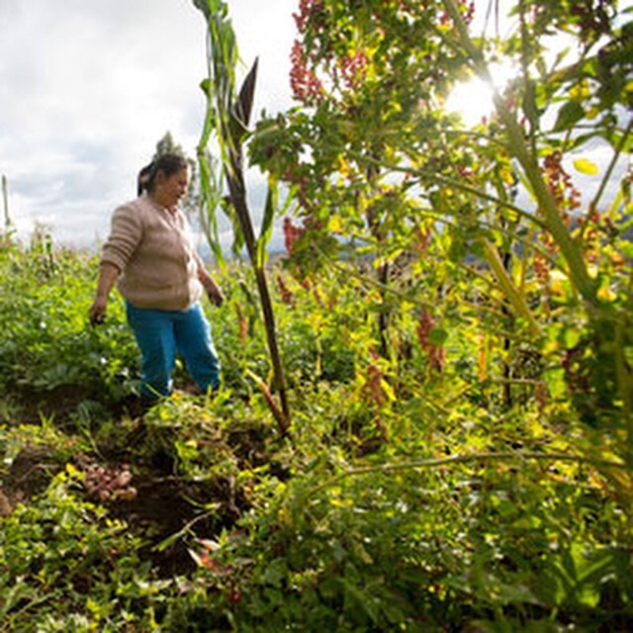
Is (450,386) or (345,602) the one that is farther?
(450,386)

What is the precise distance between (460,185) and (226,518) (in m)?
1.49

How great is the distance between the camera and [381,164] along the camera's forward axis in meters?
1.15

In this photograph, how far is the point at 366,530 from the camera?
1.33m

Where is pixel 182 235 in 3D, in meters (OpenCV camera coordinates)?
(-0.86, -0.51, 3.67)

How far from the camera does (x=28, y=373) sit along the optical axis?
3.98 metres

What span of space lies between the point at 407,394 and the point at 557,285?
1.53 metres

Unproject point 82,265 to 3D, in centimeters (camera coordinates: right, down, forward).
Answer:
(-343, -75, 845)

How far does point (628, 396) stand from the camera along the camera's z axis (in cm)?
91

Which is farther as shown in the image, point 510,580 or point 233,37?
point 233,37

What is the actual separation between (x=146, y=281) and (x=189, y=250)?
389 millimetres

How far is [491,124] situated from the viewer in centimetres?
129

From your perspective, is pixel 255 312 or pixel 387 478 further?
pixel 255 312

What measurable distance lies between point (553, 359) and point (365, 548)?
617 millimetres

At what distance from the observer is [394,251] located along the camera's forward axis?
1.61 m

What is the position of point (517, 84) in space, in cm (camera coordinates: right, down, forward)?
(39, -44, 110)

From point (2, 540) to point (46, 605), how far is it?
13.0 inches

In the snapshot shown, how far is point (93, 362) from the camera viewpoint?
3820 millimetres

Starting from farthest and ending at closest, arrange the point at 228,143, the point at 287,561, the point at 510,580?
the point at 228,143 → the point at 287,561 → the point at 510,580

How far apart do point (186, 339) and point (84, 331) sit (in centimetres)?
92

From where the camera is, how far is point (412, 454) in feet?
4.93

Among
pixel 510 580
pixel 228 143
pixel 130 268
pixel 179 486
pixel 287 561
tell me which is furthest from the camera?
pixel 130 268

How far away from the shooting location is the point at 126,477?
225 cm
